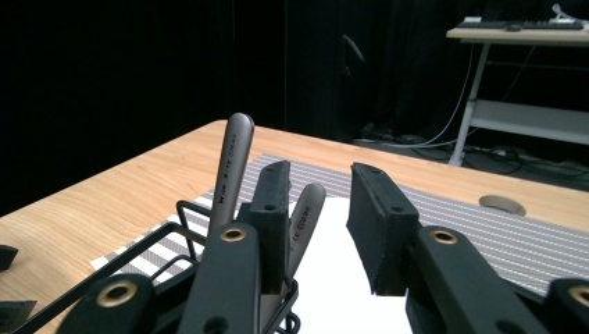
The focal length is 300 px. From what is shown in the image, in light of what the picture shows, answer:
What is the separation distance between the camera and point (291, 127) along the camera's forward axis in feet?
5.236

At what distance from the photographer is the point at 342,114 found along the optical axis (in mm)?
1649

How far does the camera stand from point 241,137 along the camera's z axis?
0.113 meters

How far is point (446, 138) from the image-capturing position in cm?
185.9

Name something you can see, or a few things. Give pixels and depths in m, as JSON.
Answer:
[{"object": "taller handle", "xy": [235, 160], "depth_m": 0.095}, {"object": "shorter handle", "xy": [310, 205], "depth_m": 0.095}]

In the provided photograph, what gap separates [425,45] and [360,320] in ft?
6.131

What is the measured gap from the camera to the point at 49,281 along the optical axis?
0.969 feet

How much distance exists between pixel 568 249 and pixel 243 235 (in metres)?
0.383

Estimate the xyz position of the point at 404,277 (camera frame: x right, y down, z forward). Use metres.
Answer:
(0.029, 0.029, 0.079)

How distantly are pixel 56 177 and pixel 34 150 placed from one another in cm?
11.2

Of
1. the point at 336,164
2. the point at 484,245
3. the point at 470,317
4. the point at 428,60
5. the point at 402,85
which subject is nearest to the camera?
the point at 470,317

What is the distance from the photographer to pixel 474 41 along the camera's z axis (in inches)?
44.37

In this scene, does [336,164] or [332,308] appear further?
[336,164]

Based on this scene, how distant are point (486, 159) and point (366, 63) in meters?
0.888

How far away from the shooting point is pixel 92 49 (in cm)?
103.1

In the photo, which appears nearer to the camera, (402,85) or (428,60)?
(428,60)

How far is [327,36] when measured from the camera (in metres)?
1.408

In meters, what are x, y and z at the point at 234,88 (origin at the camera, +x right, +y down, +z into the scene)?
(-0.297, -0.390, 1.499)
